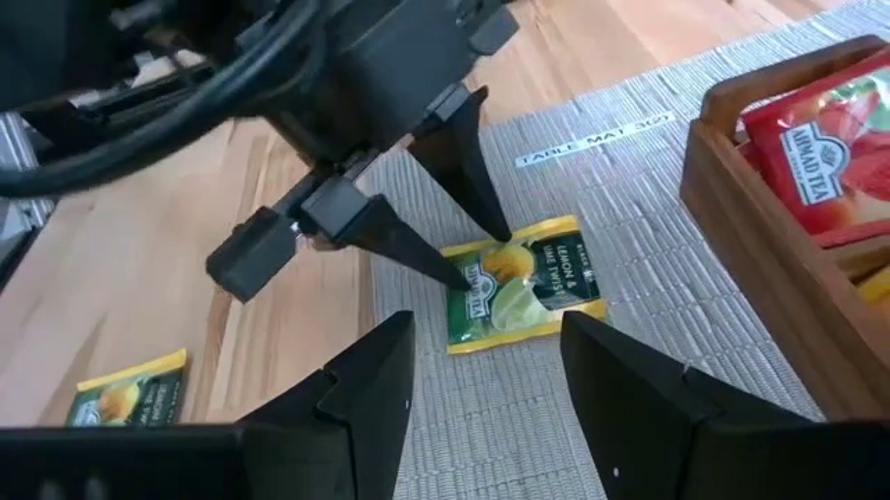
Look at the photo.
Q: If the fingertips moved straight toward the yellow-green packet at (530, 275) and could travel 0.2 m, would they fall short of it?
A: no
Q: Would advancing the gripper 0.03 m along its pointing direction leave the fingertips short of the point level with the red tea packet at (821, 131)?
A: yes
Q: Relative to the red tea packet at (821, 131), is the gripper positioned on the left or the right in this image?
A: left
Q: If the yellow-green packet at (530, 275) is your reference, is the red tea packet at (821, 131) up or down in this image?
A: up
